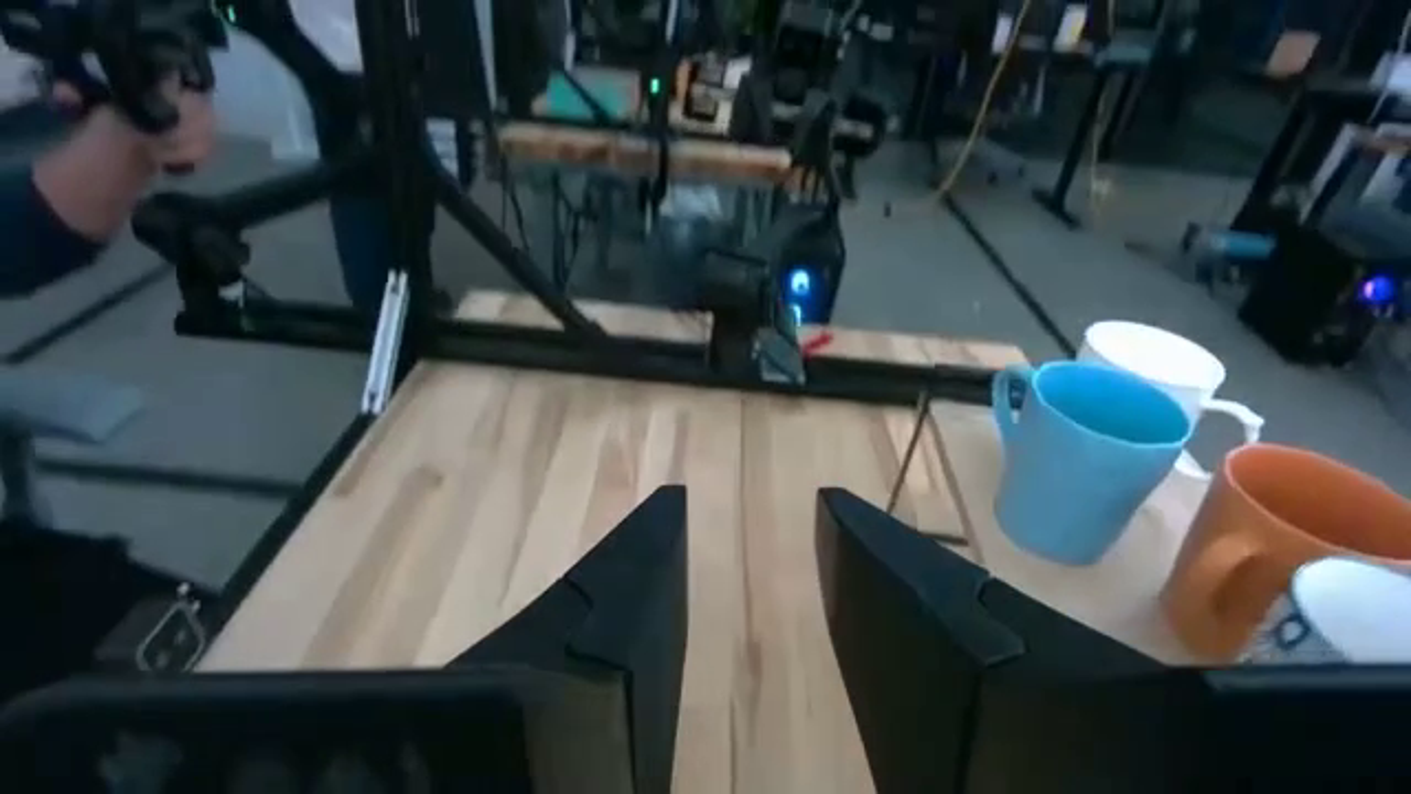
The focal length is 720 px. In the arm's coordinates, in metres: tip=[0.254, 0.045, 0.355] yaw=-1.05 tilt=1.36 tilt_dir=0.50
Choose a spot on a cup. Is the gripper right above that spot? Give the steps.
Cup: at (1094, 440)
Where the gripper would land: below the picture
Gap right in the picture ≈ 0.209 m
Gap up in the picture ≈ 0.221 m
Picture right, in the arm's axes = (cos(yaw), sin(yaw)) = (cos(-1.05), sin(-1.05)) = (0.498, -0.867)
Picture up, in the arm's axes = (-sin(yaw), cos(yaw)) = (0.867, 0.498)
Move = gap right × picture right + gap up × picture up = 0.209 × (0.498, -0.867) + 0.221 × (0.867, 0.498) = (0.296, -0.071) m
Target = tip + move = (0.254, 0.045) + (0.296, -0.071) = (0.550, -0.026) m
Distance to move = √(0.296² + (-0.071)²) = 0.304 m
Lined up (within 0.02 m)? 0.304 ≥ 0.02, so no
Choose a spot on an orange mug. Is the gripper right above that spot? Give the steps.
Orange mug: at (1251, 550)
Where the gripper would land: below the picture
Gap right in the picture ≈ 0.259 m
Gap up in the picture ≈ 0.157 m
Picture right, in the arm's axes = (cos(yaw), sin(yaw)) = (cos(-1.05), sin(-1.05)) = (0.498, -0.867)
Picture up, in the arm's axes = (-sin(yaw), cos(yaw)) = (0.867, 0.498)
Move = gap right × picture right + gap up × picture up = 0.259 × (0.498, -0.867) + 0.157 × (0.867, 0.498) = (0.265, -0.146) m
Target = tip + move = (0.254, 0.045) + (0.265, -0.146) = (0.519, -0.101) m
Distance to move = √(0.265² + (-0.146)²) = 0.303 m
Lined up (within 0.02 m)? 0.303 ≥ 0.02, so no
